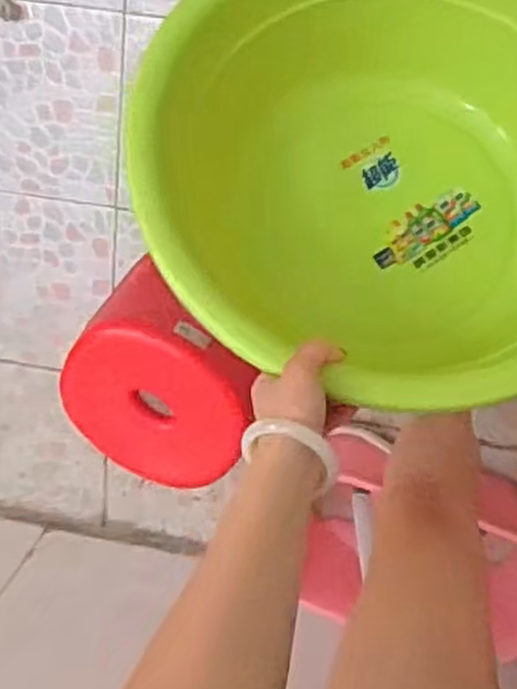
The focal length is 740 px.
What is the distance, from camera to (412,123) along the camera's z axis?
800 millimetres

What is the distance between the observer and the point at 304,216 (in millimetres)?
811

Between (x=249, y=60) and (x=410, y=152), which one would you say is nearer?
(x=249, y=60)

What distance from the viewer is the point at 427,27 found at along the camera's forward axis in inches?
28.70

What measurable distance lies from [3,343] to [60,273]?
176 mm

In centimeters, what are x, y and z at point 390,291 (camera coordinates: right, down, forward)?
(14.5, -6.0, 79.7)

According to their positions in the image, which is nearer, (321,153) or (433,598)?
(433,598)

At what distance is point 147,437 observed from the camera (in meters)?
1.085

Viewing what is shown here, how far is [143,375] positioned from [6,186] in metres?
0.396

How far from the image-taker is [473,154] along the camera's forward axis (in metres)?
0.796

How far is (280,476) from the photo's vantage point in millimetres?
505

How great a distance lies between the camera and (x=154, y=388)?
1076mm

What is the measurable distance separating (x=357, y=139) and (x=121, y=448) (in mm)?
550

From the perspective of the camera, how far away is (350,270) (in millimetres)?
801

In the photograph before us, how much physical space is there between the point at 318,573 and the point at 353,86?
78.1 cm

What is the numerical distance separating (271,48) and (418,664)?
22.57 inches

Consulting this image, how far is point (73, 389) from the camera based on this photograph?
108.1 centimetres

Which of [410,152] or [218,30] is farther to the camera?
[410,152]

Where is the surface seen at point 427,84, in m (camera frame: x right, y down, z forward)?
(0.187, -0.288, 0.772)

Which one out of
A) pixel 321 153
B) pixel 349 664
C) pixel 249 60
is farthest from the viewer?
pixel 321 153

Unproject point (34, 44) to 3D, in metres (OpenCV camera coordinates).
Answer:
(-0.333, -0.449, 1.080)

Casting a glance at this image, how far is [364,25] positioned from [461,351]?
0.364 m

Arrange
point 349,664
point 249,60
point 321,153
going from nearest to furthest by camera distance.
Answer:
point 349,664, point 249,60, point 321,153
